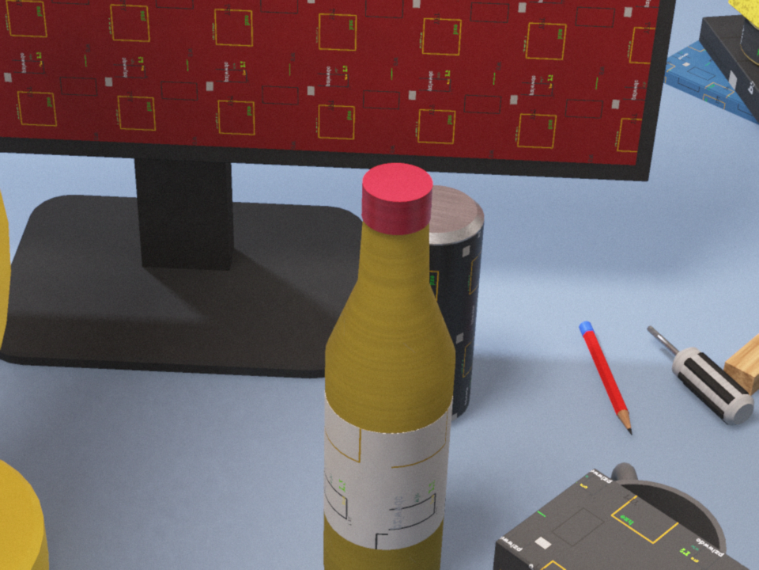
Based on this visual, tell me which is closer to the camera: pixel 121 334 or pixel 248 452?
pixel 248 452

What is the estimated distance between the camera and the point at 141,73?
0.896 meters

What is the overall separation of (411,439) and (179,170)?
0.297 metres

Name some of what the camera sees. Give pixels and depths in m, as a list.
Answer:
- bottle (388, 390): 0.702 m
- pencil (606, 374): 0.923 m

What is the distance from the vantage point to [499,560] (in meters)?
0.569

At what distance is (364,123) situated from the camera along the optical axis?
0.910m

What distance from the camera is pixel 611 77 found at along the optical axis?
885 millimetres

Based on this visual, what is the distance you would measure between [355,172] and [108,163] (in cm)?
17.2

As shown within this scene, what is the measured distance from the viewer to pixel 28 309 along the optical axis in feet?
3.122

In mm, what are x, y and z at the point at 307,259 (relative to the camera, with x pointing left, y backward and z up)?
(46, -1001, 16)

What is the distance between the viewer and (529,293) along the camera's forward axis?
996mm

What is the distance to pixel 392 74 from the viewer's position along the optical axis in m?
0.890

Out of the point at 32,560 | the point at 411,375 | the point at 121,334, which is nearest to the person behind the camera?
the point at 411,375

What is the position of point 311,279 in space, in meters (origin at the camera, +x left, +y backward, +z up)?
(0.042, -0.985, 0.004)

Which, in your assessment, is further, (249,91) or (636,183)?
(636,183)

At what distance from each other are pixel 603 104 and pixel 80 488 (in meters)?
0.360

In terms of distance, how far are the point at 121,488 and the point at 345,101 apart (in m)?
0.250

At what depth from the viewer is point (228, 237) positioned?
0.976 metres
